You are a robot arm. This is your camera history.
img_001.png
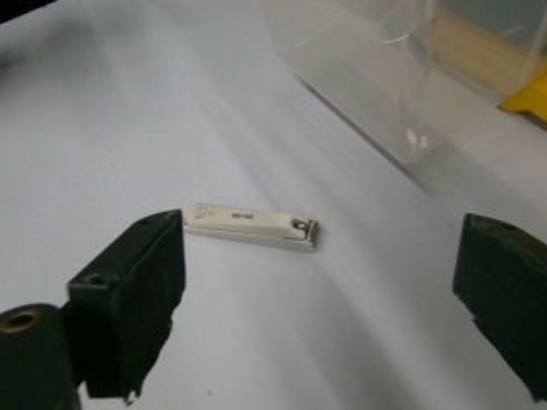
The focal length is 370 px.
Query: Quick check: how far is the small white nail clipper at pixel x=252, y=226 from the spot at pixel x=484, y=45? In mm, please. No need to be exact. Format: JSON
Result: {"result_mm": 117}
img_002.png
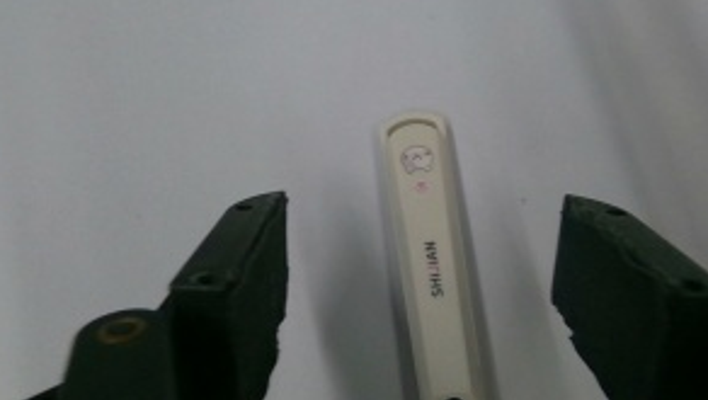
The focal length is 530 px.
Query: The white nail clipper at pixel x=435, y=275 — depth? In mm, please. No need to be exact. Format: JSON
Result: {"result_mm": 119}
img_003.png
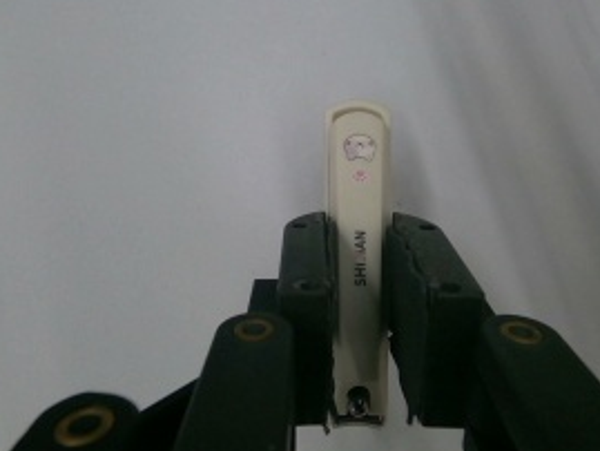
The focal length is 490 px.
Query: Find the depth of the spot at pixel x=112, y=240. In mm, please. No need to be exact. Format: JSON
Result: {"result_mm": 140}
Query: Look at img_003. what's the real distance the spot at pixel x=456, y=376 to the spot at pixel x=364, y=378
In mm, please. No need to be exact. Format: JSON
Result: {"result_mm": 22}
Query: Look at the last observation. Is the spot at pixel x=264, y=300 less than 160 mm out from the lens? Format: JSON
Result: {"result": true}
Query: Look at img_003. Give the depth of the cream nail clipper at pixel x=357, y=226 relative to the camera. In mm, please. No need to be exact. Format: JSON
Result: {"result_mm": 89}
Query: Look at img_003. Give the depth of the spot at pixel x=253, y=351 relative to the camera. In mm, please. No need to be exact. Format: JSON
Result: {"result_mm": 65}
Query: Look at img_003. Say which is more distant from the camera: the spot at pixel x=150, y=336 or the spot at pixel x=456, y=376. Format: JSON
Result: {"result": "spot at pixel x=150, y=336"}
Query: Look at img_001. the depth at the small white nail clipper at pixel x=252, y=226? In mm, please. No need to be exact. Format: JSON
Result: {"result_mm": 173}
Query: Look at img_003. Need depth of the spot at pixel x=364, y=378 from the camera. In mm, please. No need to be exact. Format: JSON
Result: {"result_mm": 90}
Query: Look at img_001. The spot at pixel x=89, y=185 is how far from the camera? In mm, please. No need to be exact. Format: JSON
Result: {"result_mm": 226}
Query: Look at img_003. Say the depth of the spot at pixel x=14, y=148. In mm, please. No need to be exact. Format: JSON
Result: {"result_mm": 147}
